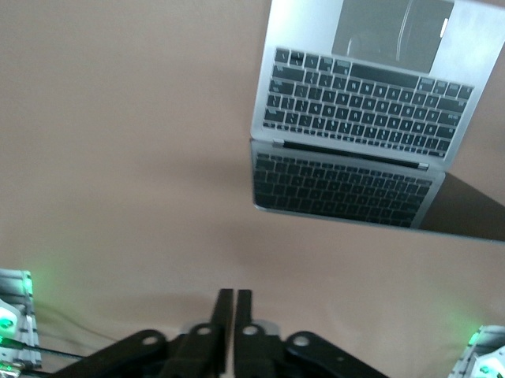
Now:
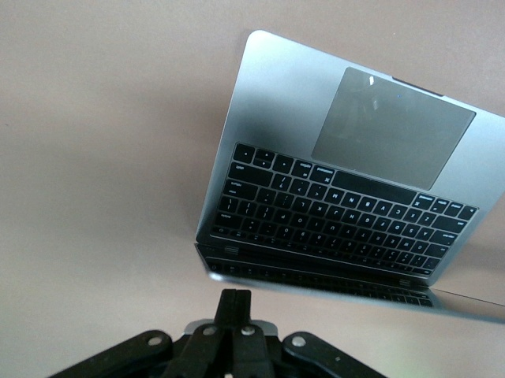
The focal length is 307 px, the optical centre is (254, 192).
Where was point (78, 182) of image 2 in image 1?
[162, 94]
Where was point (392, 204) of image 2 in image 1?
[400, 89]
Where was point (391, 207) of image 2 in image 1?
[400, 92]
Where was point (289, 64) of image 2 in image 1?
out of view
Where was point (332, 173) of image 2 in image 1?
[349, 66]
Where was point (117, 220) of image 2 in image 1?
[190, 125]
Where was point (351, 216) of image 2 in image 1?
[369, 104]
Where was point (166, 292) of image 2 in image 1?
[228, 190]
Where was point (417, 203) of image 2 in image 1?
[420, 87]
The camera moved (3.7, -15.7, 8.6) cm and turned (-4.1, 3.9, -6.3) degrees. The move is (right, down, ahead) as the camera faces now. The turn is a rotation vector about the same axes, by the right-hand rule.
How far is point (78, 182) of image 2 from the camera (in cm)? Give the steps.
In image 1: (162, 94)
Lens distortion: small
Corrected for the turn = (162, 94) rotated by (4.1, -3.9, 6.3) degrees = (149, 55)
Shift in y = 55 − 182 = -127 px
Pixels from centre = 55 − 192 = -137 px
Depth = (focal length × move down − pixels from centre × move ahead) / shift = (307 × (-15.7) − (-137) × 8.6) / (-127) = (-4819.9 − (-1178.2)) / (-127) = -3641.7 / (-127) = 28.7 cm
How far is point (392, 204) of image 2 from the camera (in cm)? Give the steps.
In image 1: (400, 89)
Lens distortion: small
Corrected for the turn = (400, 89) rotated by (4.1, -3.9, 6.3) degrees = (390, 83)
Shift in y = 83 − 204 = -121 px
Pixels from centre = 83 − 192 = -109 px
Depth = (focal length × move down − pixels from centre × move ahead) / shift = (307 × (-15.7) − (-109) × 8.6) / (-121) = (-4819.9 − (-937.4)) / (-121) = -3882.5 / (-121) = 32.1 cm
